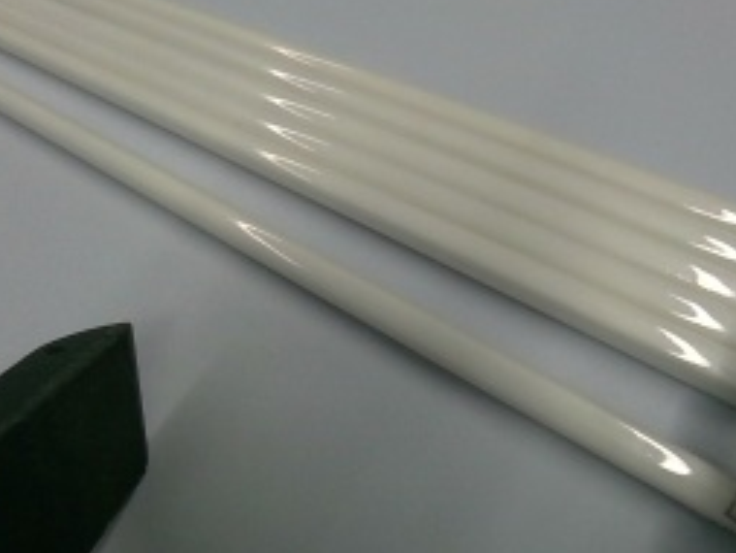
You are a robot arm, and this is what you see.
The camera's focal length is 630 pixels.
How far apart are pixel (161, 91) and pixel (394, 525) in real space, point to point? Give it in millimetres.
94 mm

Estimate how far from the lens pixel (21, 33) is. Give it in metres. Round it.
0.14 m

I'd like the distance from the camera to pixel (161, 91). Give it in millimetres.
129 mm

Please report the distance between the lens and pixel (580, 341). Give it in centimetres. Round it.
11 cm

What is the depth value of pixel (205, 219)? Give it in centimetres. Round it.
12 cm

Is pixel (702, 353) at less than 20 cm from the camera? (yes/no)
Yes

